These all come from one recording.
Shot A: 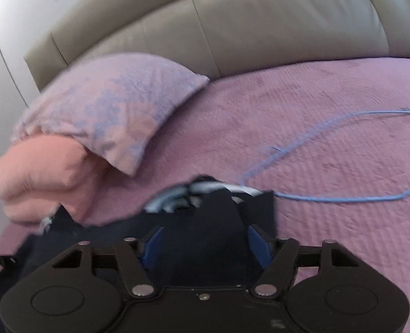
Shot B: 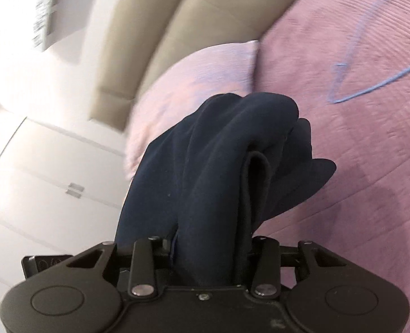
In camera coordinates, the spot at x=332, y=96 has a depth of 311 mm.
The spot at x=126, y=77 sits 934 mm from the camera.
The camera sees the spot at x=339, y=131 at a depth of 281 mm.
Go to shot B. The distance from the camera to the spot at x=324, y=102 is 329 mm.
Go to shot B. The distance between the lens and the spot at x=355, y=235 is 202 mm.
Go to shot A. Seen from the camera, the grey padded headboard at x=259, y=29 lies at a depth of 542 mm.
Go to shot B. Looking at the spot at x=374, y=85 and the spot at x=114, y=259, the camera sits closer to the spot at x=114, y=259.
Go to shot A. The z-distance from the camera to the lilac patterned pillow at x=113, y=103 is 369 mm.
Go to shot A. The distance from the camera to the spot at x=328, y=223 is 179 mm.
